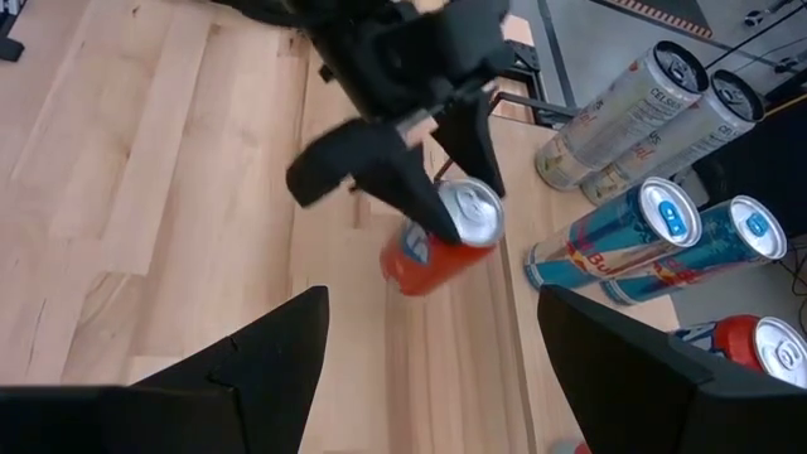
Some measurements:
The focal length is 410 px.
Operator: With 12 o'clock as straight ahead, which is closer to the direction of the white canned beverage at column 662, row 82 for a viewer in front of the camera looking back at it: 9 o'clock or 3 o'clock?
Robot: 9 o'clock
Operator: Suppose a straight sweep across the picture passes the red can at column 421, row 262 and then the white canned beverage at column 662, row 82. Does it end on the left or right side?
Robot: right
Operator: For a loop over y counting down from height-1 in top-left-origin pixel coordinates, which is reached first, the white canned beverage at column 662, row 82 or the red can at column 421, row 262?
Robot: the red can
